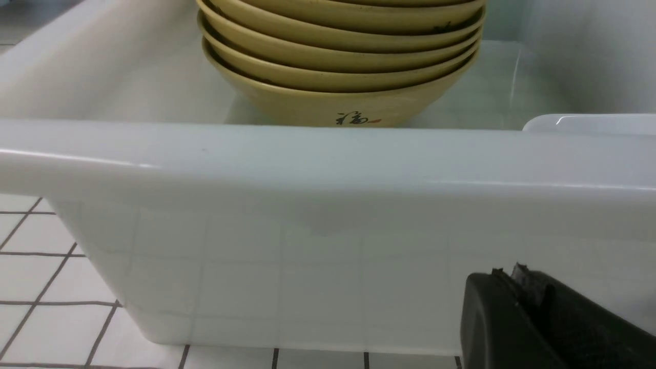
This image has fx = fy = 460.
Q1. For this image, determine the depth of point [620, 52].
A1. about 39.5 cm

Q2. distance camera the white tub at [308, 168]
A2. about 12.8 cm

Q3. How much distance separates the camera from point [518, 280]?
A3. about 10.8 cm

